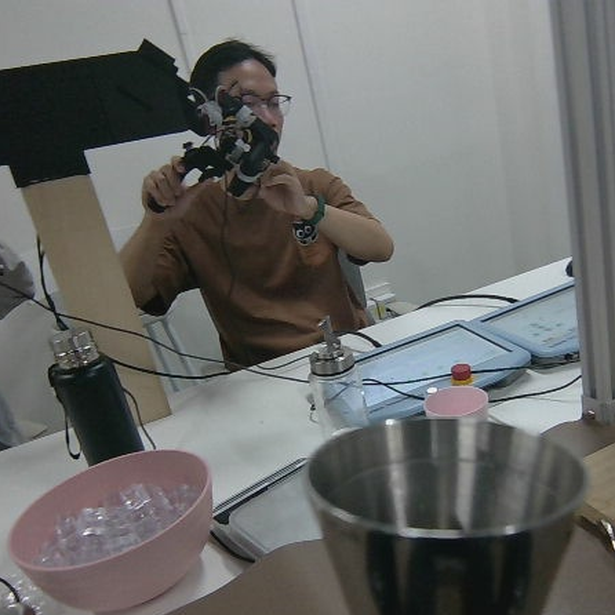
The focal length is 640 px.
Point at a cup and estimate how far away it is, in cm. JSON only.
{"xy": [437, 578], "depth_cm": 19.2}
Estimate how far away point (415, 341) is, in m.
1.09
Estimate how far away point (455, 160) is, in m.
2.77
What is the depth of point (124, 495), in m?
0.70
